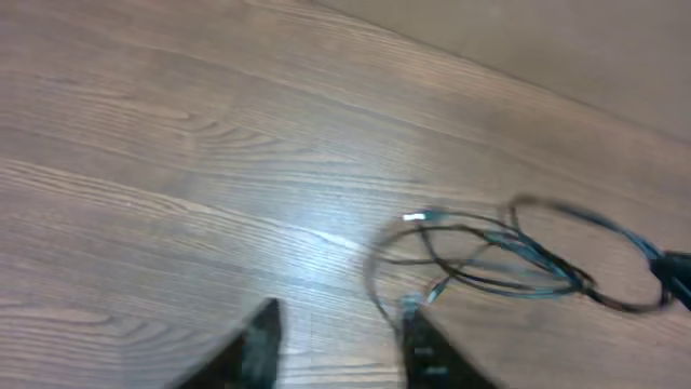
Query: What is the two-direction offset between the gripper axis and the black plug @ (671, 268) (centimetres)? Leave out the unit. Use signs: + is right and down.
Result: [24.1, 9.0]
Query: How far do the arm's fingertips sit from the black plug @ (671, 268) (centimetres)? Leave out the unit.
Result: 29.2
